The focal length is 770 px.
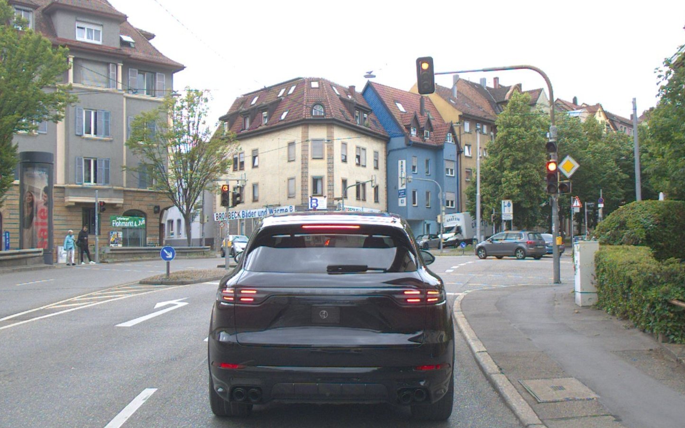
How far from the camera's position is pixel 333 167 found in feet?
228

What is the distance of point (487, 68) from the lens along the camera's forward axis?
71.2ft

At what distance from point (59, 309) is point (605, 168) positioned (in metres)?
62.7

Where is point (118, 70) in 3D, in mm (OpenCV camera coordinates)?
(-16120, -9793, 54850)

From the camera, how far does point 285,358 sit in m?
5.60

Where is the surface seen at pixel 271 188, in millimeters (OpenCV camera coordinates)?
(-6773, -2267, 72798)

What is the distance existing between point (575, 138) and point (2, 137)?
6228cm

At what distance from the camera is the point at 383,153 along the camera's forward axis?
78.7 m

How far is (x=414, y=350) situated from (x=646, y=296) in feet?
16.7

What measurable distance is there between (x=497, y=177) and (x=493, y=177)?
0.79 metres

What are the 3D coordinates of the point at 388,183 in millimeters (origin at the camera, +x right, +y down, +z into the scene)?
(4705, -3012, 79173)

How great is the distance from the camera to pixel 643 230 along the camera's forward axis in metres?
15.6

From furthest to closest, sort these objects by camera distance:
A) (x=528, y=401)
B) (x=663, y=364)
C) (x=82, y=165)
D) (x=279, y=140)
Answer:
1. (x=279, y=140)
2. (x=82, y=165)
3. (x=663, y=364)
4. (x=528, y=401)

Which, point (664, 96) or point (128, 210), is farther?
point (128, 210)

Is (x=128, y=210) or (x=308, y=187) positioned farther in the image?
(x=308, y=187)

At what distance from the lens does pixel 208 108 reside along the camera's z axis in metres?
50.6

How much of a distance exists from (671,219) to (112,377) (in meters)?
12.5

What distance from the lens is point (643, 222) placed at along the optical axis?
15.8 metres

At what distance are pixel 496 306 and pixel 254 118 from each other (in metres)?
64.2

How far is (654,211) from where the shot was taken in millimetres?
15971

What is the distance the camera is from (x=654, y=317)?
363 inches

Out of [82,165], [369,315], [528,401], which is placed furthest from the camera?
[82,165]

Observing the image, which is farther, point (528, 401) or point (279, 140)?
point (279, 140)
